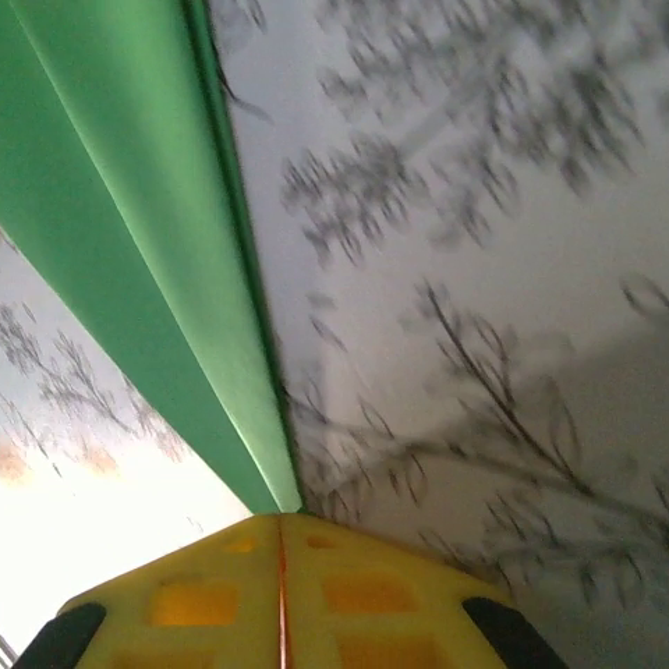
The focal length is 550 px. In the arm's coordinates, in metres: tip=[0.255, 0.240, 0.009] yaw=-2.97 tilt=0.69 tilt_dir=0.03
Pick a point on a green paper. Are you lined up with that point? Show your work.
Green paper: at (66, 110)
Where the gripper would land if it went straight down: (288, 536)
Gap right in the picture ≈ -0.040 m
Gap up in the picture ≈ 0.070 m
Picture right, in the arm's axes = (cos(yaw), sin(yaw)) = (cos(-2.97), sin(-2.97)) = (-0.985, -0.171)
Picture up, in the arm's axes = (-sin(yaw), cos(yaw)) = (0.171, -0.985)
Move = gap right * picture right + gap up * picture up = -0.040 * (-0.985, -0.171) + 0.070 * (0.171, -0.985) = (0.051, -0.062) m
Target = tip + move = (0.255, 0.240) + (0.051, -0.062) = (0.306, 0.178) m
Length of the move = sqrt(0.051^2 + (-0.062)^2) = 0.080 m
Lined up (within 0.02 m)? 0.080 >= 0.02, so no
